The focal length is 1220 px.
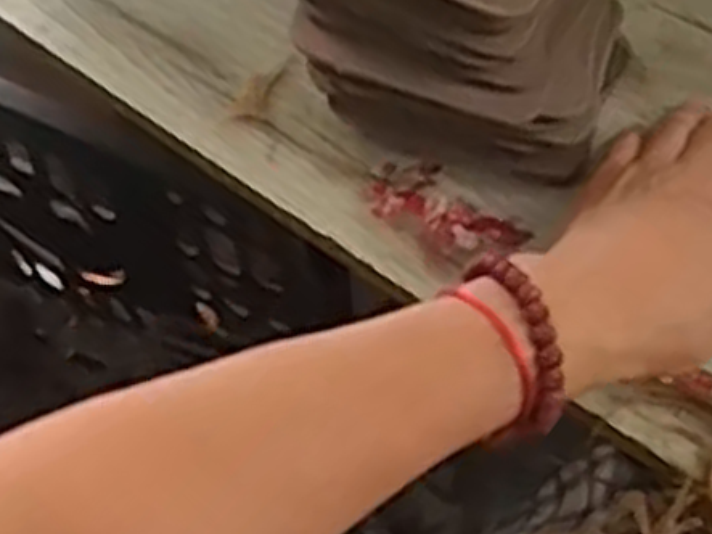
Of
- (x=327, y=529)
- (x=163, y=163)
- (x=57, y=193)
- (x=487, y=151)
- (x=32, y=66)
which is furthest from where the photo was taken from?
(x=32, y=66)

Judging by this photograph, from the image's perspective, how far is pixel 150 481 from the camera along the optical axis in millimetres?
336

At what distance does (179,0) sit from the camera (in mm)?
593

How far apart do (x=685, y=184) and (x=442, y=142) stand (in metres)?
0.129

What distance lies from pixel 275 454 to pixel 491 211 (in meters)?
0.199

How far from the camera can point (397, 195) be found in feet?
1.725

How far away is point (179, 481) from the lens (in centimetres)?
33.9

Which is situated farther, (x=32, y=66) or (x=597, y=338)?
(x=32, y=66)

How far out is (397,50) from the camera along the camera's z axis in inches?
19.35

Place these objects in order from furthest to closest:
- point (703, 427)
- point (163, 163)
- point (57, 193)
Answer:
point (57, 193) > point (163, 163) > point (703, 427)

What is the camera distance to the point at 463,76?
48.4 cm

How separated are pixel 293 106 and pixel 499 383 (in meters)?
0.217

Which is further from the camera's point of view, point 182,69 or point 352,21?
point 182,69

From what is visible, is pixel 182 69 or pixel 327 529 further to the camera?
pixel 182 69

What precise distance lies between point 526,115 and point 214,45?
0.552 feet

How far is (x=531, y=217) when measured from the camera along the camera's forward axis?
1.687 feet

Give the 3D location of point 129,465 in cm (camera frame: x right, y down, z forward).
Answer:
(-6.0, 5.3, 33.6)

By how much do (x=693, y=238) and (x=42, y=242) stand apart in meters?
0.515

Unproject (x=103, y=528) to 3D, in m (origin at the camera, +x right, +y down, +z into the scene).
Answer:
(-0.065, 0.067, 0.326)

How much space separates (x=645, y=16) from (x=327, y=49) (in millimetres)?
160

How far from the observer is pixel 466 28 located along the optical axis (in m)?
0.477

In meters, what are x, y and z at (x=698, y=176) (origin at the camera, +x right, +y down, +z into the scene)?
(0.128, -0.034, 0.451)

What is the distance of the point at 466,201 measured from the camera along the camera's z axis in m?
0.521
